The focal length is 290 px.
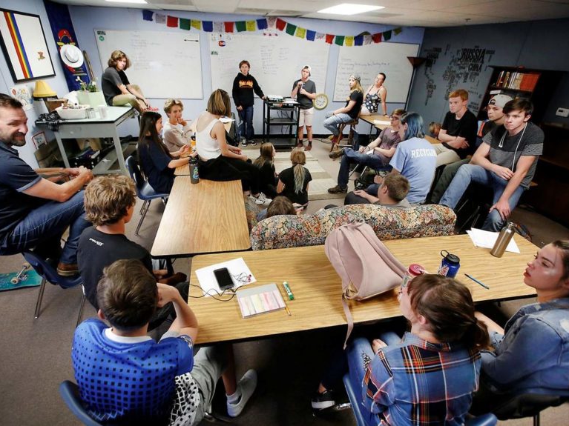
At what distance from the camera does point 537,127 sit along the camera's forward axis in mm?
2529

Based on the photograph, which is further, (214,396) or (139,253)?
(214,396)

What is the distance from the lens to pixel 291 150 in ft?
20.2

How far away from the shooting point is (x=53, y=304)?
232cm

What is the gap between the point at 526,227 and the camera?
3.77 meters

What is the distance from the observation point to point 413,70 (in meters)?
7.05

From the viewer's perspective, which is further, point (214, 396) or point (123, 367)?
point (214, 396)

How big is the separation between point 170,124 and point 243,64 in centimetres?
283

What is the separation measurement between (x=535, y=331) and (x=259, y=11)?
18.8 ft

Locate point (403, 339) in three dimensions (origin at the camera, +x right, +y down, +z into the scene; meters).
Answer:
(0.56, 0.60, 1.35)

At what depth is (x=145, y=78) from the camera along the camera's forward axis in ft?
19.1

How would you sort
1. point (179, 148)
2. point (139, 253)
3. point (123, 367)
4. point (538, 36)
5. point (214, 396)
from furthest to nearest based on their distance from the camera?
point (538, 36), point (179, 148), point (214, 396), point (139, 253), point (123, 367)

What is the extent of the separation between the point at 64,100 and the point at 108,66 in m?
1.28

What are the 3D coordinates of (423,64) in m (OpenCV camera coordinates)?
(3.33, -3.58, 6.87)

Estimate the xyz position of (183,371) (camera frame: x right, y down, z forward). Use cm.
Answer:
(-37, 58, 104)

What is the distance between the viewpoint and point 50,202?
1.99m

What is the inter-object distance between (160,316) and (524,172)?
318cm

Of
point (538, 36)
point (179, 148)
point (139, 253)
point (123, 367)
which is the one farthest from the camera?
point (538, 36)

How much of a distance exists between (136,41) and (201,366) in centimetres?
628

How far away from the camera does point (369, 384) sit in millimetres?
1135

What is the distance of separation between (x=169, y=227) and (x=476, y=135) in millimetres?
4149

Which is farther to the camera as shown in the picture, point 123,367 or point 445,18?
point 445,18

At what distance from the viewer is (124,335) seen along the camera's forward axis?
0.97 m
